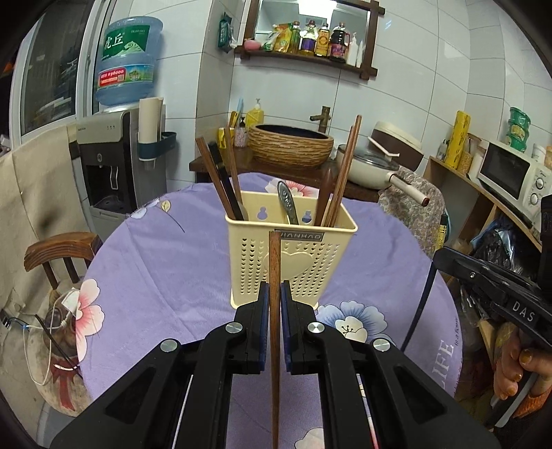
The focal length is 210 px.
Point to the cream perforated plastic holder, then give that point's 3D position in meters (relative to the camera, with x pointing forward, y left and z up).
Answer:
(292, 263), at (0.241, -0.019, -0.035)

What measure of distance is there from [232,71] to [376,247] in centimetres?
115.1

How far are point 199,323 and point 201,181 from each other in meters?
0.784

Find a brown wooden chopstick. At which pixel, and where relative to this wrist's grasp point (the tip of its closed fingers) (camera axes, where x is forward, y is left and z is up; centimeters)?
(274, 276), offset (-1.1, 0.0, 0.9)

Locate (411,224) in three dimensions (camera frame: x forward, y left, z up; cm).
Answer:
(81.7, -61.1, 3.6)

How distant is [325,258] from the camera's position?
244 millimetres

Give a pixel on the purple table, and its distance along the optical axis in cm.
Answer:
(173, 269), 32.9 cm

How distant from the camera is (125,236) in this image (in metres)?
0.367

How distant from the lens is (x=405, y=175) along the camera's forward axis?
0.777 metres

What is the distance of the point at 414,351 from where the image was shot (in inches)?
9.41

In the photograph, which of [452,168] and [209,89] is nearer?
[209,89]

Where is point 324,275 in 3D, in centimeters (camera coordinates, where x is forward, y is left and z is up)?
(26.3, -6.3, -5.5)

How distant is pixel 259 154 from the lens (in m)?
0.842

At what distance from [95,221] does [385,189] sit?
1.337 m

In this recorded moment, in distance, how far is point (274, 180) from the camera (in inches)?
24.48

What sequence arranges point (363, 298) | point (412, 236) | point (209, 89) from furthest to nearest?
point (209, 89), point (412, 236), point (363, 298)

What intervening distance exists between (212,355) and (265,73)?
1.265 metres

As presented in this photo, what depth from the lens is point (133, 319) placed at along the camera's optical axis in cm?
23.7

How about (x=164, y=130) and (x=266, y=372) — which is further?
(x=164, y=130)

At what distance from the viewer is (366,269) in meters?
0.393
